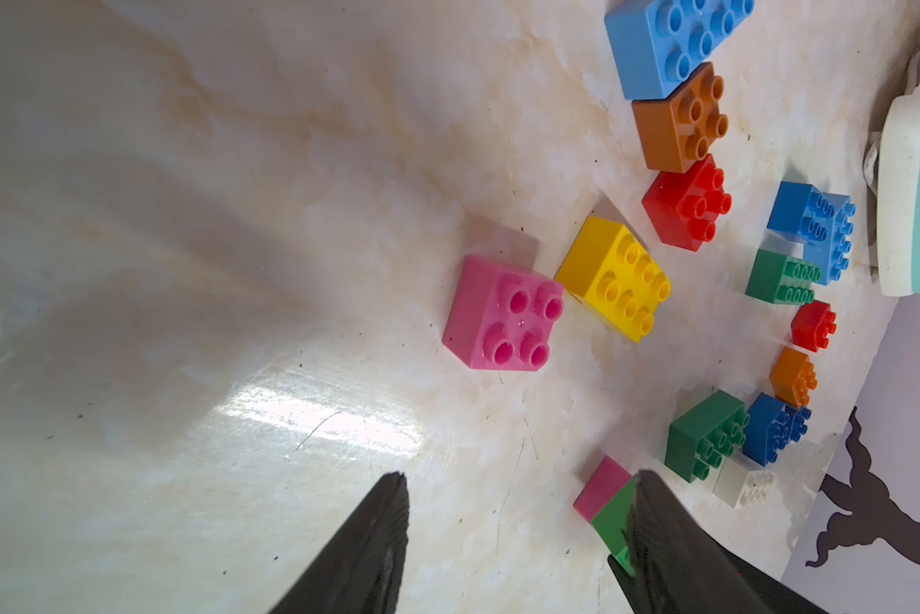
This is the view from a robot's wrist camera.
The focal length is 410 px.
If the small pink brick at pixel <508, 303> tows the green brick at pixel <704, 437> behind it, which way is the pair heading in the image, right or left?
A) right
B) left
B
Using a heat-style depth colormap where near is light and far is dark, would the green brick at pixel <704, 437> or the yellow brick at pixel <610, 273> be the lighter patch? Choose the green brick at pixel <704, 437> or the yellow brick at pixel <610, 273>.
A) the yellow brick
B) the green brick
A
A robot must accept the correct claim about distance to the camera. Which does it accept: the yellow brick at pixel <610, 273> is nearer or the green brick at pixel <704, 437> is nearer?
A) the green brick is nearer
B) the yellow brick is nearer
B
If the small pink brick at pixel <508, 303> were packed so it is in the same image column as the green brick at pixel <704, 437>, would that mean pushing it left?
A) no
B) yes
A
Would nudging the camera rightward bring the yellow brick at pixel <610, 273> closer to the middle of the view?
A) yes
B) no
A
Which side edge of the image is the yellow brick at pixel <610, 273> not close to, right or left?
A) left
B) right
A
